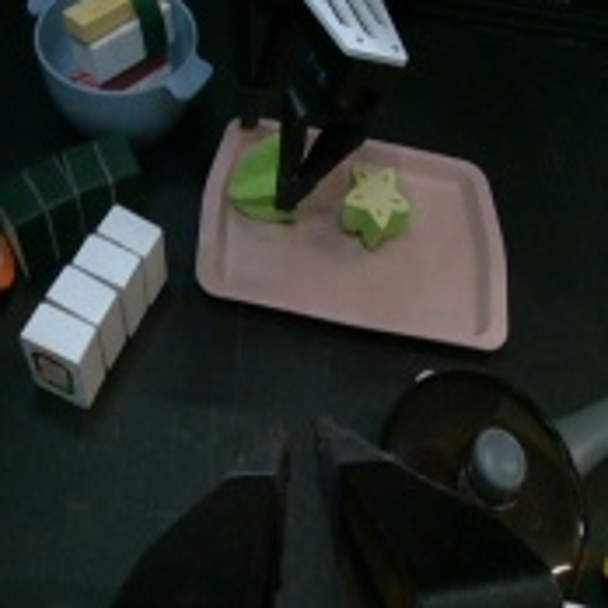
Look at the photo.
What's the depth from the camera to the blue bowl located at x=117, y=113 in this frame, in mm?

372 mm

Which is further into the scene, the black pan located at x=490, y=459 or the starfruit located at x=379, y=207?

the starfruit

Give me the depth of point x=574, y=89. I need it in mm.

529 mm

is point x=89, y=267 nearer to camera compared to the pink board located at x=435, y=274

yes

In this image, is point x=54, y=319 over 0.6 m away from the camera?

no

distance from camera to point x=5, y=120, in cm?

41.5 cm

